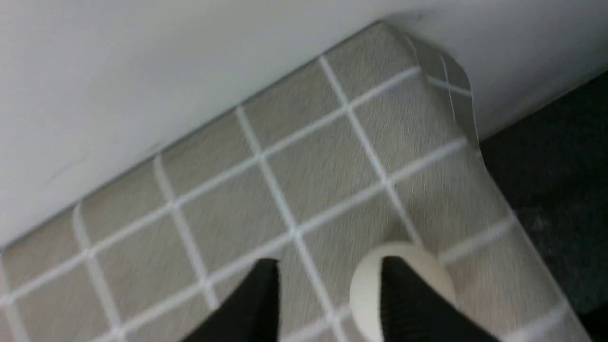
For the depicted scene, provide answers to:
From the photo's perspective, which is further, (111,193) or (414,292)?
(111,193)

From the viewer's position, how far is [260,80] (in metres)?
0.22

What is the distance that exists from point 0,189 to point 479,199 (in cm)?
22.3

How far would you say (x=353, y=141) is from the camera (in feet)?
0.69

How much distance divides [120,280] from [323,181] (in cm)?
11.2

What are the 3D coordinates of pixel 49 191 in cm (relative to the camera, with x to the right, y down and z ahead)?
(-13.4, 0.6, 22.0)

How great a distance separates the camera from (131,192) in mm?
225

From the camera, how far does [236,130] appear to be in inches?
8.76

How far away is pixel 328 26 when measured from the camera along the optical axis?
217 mm

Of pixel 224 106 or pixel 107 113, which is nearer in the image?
pixel 107 113

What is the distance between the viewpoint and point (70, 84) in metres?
0.17

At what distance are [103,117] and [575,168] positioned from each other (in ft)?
2.70

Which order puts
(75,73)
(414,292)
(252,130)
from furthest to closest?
1. (252,130)
2. (75,73)
3. (414,292)

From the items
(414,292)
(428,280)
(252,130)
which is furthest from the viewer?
(252,130)

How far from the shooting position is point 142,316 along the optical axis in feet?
0.69

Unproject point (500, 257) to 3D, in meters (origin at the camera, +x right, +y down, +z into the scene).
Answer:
(0.084, 0.035, 0.193)

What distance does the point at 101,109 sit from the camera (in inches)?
7.54

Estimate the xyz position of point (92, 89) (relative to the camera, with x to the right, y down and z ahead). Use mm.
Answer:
(-90, -36, 176)

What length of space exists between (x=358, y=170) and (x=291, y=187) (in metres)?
0.03

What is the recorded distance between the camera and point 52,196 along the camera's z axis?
22.4cm

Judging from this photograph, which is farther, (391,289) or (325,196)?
(325,196)

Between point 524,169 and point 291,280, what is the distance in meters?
0.72

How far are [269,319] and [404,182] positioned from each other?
0.412 ft
